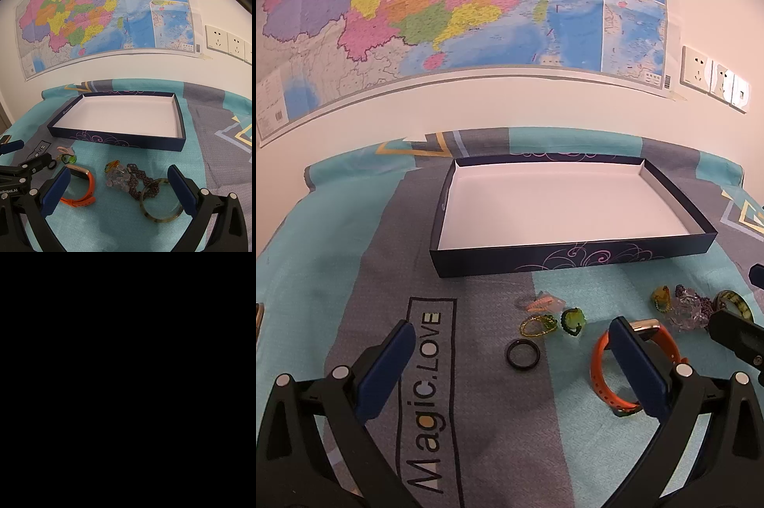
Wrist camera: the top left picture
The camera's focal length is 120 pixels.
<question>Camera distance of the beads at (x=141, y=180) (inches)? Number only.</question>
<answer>6.2</answer>
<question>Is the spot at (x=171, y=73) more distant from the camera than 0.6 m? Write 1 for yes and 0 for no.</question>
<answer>0</answer>
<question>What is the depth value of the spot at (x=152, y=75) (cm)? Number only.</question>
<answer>38.3</answer>
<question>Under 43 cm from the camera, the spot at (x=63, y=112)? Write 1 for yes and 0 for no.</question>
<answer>1</answer>
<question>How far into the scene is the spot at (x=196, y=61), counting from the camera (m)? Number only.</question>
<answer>0.305</answer>
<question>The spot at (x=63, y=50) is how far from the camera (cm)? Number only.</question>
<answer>39.0</answer>
